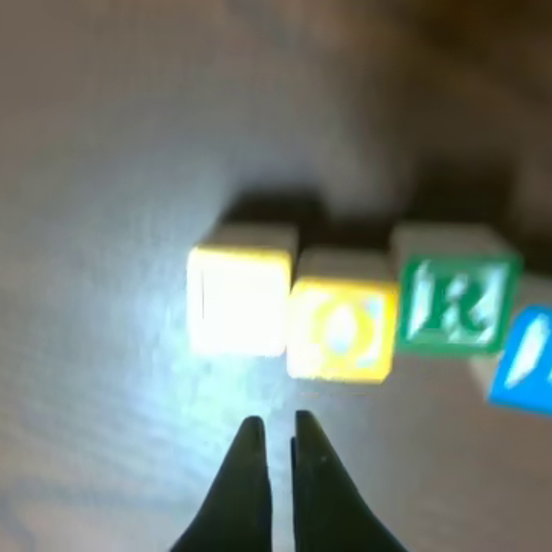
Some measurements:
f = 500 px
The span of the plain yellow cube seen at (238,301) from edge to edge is 0.029 m.
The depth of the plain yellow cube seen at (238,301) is 0.144 m.
